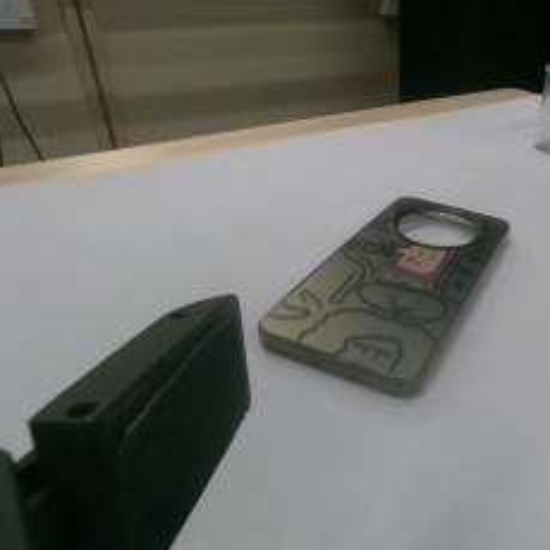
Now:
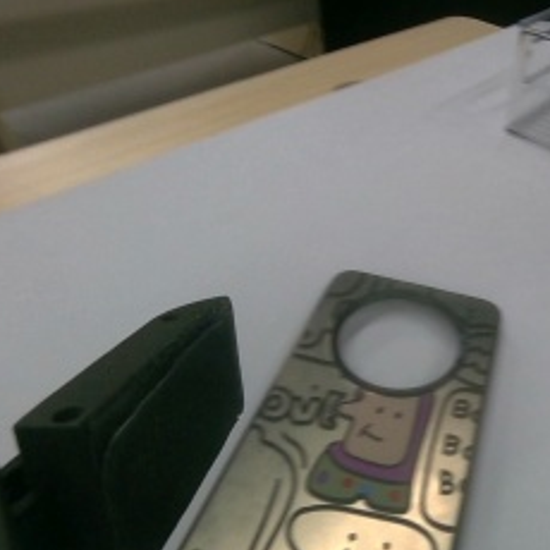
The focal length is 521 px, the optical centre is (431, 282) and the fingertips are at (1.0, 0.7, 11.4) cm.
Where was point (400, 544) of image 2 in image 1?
[425, 303]
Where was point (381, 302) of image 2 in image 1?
[428, 212]
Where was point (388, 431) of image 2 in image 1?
[424, 261]
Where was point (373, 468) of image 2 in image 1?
[412, 273]
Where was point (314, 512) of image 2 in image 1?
[375, 285]
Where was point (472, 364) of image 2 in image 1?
[484, 242]
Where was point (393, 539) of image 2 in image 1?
[421, 301]
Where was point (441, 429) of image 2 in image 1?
[458, 265]
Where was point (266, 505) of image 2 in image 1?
[346, 280]
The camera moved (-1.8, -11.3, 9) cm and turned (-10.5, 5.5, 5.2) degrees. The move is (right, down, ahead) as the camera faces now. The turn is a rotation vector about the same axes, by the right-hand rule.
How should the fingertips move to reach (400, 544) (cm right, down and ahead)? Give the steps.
Same point in image 1: (425, 303)
Lens distortion: small
With the camera's turn undone = (425, 303) rotated by (10.5, -5.5, -5.2) degrees = (372, 210)
Parallax in y = 210 − 544 = -334 px
Pixels from centre = 210 − 282 = -72 px
Depth = (focal length × move down − pixels from centre × move ahead) / parallax = (521 × (-11.3) − (-72) × 9) / (-334) = (-5887.3 − (-648)) / (-334) = -5239.3 / (-334) = 15.7 cm
Right of the camera = (x − centre x) × depth / focal length = (400 − 431) × 15.7 / 521 = -0.9 cm
Down from the camera = (y − centre y) × depth / focal length = (544 − 282) × 15.7 / 521 = 7.9 cm
From the fingertips = (right, down, depth) − fingertips = (-0.9, 7.9, 15.7) − (1.0, 0.7, 11.4) = (-1.9, 7.2, 4.3) cm
Would the fingertips close on that exact spot? no
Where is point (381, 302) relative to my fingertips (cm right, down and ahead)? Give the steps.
Same point in image 1: (428, 212)
Lens distortion: small
With the camera's turn undone = (428, 212) rotated by (10.5, -5.5, -5.2) degrees = (365, 113)
Parallax in y = 113 − 302 = -189 px
Pixels from centre = 113 − 282 = -169 px
Depth = (focal length × move down − pixels from centre × move ahead) / parallax = (521 × (-11.3) − (-169) × 9) / (-189) = (-5887.3 − (-1521)) / (-189) = -4366.3 / (-189) = 23.1 cm
Right of the camera = (x − centre x) × depth / focal length = (381 − 431) × 23.1 / 521 = -2.2 cm
Down from the camera = (y − centre y) × depth / focal length = (302 − 282) × 23.1 / 521 = 0.9 cm
From the fingertips = (right, down, depth) − fingertips = (-2.2, 0.9, 23.1) − (1.0, 0.7, 11.4) = (-3.2, 0.2, 11.7) cm
Would the fingertips close on that exact spot? no
